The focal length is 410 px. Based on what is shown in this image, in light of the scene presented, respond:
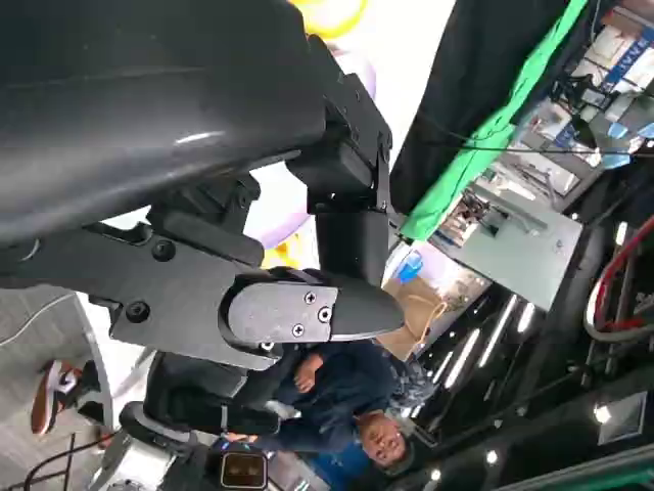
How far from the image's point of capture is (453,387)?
4.79 m

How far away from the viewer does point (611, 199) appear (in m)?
4.74

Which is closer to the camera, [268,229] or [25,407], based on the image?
[268,229]

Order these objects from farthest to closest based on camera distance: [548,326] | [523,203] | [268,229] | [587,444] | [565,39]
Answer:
[548,326], [587,444], [523,203], [565,39], [268,229]

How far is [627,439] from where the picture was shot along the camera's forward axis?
2.69 metres

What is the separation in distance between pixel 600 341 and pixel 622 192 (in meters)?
2.19

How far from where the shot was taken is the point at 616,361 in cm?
332.2

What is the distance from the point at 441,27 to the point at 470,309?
211.01 inches

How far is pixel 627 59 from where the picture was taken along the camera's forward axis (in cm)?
451.5

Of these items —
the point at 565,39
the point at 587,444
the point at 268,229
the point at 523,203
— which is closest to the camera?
the point at 268,229

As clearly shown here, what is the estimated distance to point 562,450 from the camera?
319.3cm

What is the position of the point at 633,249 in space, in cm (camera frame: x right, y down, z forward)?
(312.5, 2.0, 413.8)

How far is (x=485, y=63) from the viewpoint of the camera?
29.62 inches

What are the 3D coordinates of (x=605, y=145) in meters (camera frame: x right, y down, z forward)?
(0.822, -0.307, 1.199)

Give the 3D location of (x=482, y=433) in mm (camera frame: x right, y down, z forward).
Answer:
(1495, 1857, 3972)

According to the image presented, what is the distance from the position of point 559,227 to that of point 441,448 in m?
3.87

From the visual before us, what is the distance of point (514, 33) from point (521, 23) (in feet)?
0.06

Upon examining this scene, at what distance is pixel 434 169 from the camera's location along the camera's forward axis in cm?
92.5

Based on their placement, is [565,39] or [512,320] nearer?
[565,39]

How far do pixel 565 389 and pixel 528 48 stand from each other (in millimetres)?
3706

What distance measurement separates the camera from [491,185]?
4.548 ft

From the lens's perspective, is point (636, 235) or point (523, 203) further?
point (636, 235)

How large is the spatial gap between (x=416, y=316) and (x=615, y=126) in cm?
78.6
